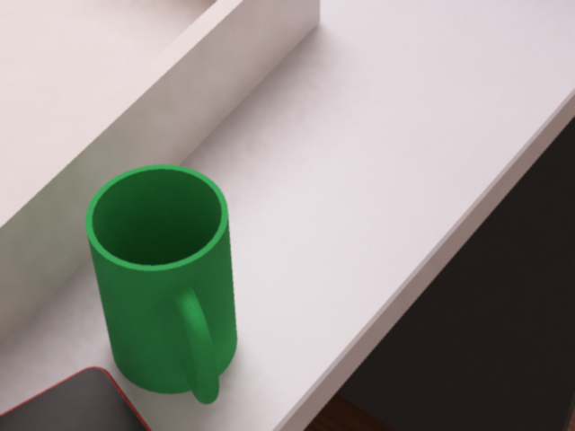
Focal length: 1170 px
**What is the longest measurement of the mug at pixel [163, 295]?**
0.118 m

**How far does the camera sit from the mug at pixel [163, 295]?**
0.537 m

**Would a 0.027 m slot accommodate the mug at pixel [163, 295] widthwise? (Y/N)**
N

